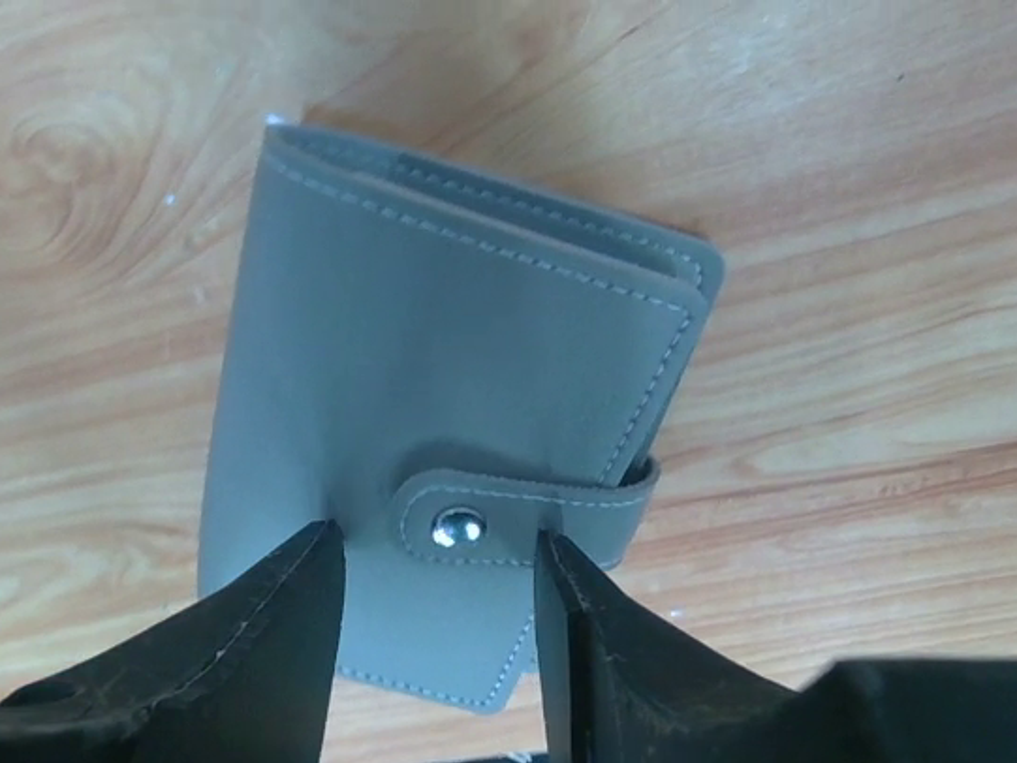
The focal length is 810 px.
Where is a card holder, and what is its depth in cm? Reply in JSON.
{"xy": [472, 314], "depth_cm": 13.5}
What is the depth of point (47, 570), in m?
0.192
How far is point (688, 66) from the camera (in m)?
0.125
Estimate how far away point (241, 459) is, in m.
0.155
